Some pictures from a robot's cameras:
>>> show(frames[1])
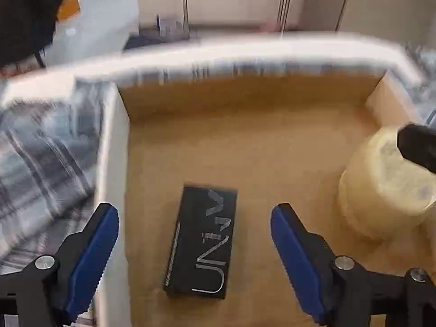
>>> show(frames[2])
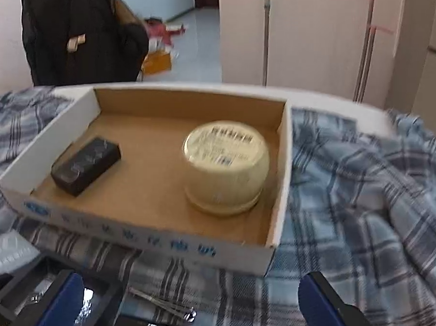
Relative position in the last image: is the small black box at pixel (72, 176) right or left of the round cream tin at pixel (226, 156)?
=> left
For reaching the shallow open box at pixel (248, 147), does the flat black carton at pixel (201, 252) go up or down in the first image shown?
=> up
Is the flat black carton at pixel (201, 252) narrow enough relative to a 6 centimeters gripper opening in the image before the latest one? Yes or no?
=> Yes
